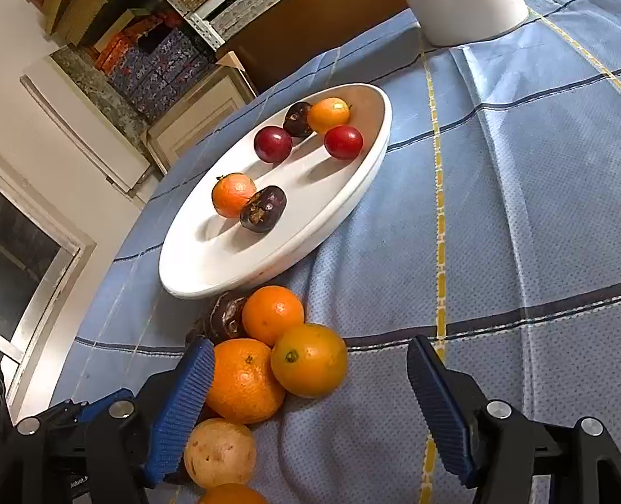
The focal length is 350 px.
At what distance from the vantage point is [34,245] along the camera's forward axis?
3.955ft

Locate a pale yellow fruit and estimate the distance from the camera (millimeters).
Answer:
(220, 454), 144 millimeters

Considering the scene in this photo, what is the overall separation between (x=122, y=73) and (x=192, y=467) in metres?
1.765

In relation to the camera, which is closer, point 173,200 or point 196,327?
point 196,327

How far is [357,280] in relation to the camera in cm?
20.3

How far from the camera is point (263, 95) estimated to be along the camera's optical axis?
2.128ft

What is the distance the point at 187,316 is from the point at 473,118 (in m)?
0.293

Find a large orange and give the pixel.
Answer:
[246,381]

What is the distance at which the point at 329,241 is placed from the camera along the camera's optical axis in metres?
0.239

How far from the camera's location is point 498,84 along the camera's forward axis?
22.9 cm

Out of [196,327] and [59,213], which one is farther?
[59,213]

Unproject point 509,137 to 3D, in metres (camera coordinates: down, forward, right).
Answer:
(-0.074, 0.190, 0.130)

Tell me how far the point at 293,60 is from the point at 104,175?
97.3cm

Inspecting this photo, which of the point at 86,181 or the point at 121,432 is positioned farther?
the point at 86,181

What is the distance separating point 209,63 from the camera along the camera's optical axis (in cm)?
126.9

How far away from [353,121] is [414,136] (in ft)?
0.223

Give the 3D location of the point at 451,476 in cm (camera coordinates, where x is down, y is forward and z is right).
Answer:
(8.6, 10.4, 5.4)

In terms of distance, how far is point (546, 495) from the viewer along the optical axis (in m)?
0.076

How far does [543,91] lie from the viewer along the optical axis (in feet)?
0.633
